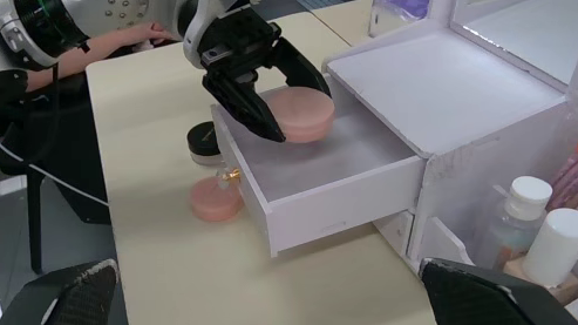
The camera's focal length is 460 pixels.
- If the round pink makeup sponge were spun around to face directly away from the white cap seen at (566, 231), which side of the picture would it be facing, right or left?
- Left
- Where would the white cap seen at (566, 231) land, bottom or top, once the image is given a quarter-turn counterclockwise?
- Top
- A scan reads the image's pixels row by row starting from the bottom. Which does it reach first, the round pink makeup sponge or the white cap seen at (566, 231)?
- The white cap
